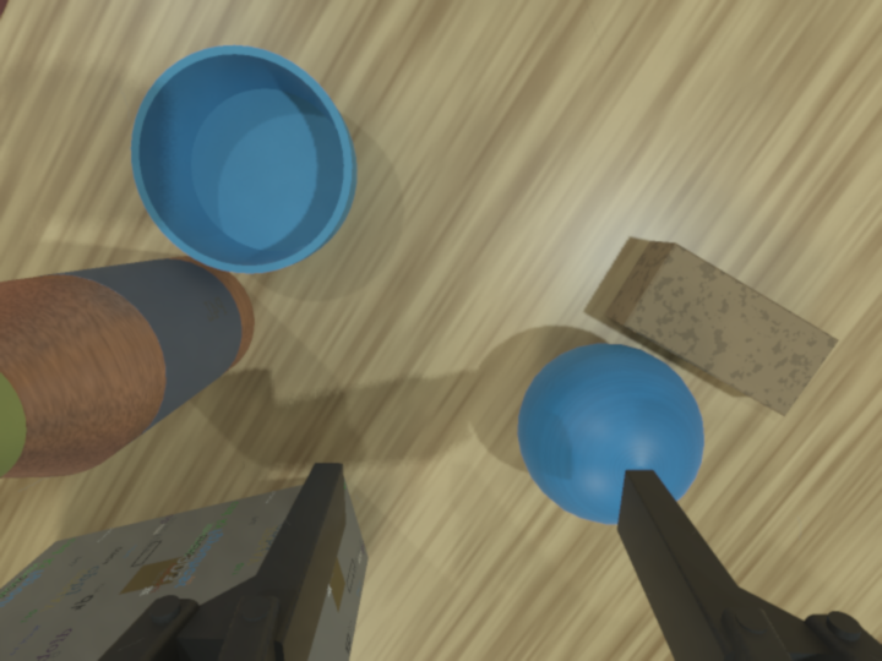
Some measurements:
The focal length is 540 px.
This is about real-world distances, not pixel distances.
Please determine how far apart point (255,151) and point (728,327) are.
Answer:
18cm
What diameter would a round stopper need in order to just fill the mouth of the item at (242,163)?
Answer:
6cm
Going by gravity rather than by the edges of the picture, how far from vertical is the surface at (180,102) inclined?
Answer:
4°
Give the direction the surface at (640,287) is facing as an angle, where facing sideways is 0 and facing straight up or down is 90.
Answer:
1°
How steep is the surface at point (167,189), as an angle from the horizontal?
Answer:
86°
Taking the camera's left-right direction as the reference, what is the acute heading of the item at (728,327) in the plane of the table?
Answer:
29°
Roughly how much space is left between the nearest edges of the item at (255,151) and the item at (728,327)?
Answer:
11cm
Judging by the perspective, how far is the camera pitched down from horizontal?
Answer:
78°
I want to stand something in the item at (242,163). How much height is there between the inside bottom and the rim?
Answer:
3cm
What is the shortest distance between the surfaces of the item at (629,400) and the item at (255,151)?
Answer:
9cm
